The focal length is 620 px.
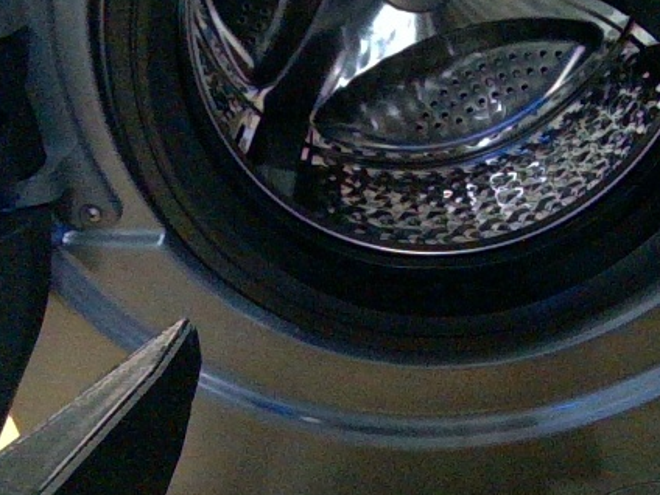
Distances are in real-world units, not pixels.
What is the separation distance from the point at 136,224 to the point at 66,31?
0.378ft

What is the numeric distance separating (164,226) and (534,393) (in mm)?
283

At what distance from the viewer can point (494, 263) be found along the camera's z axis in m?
0.474

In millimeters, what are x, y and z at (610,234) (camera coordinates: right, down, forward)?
(198, -9, 421)

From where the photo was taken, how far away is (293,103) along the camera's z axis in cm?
79.1

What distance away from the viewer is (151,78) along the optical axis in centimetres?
32.5

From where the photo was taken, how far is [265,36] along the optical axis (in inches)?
29.39

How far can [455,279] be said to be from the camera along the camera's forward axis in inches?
18.33

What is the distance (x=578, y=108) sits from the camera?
2.183ft

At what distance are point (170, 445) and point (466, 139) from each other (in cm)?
69.1

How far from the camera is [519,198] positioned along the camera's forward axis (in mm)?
570

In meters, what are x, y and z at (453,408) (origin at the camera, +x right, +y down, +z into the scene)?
(0.092, 0.119, 0.457)

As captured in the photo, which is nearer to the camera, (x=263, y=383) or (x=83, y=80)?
(x=83, y=80)

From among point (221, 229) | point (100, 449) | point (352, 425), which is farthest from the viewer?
point (352, 425)

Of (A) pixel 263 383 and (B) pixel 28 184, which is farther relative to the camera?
(A) pixel 263 383

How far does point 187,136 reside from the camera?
36.0 centimetres

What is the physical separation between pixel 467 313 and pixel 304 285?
11.5cm

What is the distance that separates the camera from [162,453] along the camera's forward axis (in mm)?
91

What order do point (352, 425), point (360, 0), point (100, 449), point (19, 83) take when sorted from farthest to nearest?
point (360, 0), point (352, 425), point (19, 83), point (100, 449)

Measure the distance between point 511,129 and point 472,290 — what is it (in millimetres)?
343

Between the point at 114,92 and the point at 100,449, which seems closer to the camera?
the point at 100,449

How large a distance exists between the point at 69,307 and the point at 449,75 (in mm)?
543

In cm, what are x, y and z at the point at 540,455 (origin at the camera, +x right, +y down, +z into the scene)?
(16.6, 16.4, 47.9)
